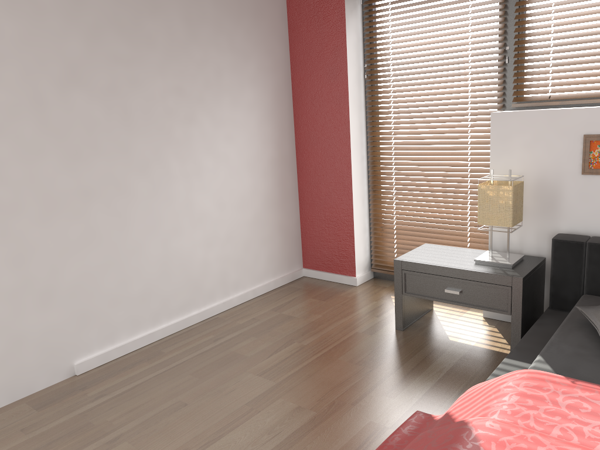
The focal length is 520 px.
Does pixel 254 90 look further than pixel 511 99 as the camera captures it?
Yes

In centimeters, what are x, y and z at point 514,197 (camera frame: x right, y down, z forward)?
(107, -14, 260)

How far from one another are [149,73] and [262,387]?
70.7 inches

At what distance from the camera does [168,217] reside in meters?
3.08

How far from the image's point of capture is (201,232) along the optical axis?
3283mm

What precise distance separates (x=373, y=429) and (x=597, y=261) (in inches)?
54.2

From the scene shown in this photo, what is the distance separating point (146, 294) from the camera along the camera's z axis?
3.01m

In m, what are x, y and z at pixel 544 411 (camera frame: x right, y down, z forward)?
(0.74, 0.56, 1.57)

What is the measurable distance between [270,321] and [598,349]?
183 cm

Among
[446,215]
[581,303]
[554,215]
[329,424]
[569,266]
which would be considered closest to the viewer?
[329,424]

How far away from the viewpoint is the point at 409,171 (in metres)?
3.62

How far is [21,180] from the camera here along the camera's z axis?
242 centimetres

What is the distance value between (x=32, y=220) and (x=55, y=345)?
647 mm

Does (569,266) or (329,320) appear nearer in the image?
(569,266)

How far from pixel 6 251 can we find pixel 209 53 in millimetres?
1639

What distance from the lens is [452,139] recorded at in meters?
3.39

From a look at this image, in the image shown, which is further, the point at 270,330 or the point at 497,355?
the point at 270,330

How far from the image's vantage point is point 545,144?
2.72 metres

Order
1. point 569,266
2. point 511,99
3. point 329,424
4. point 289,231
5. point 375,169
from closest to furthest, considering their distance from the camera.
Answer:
point 329,424 < point 569,266 < point 511,99 < point 375,169 < point 289,231

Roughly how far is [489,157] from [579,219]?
704mm

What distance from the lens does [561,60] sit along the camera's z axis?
2899mm

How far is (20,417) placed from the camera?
2.34m

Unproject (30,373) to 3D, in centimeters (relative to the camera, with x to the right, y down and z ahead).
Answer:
(-131, 72, 253)
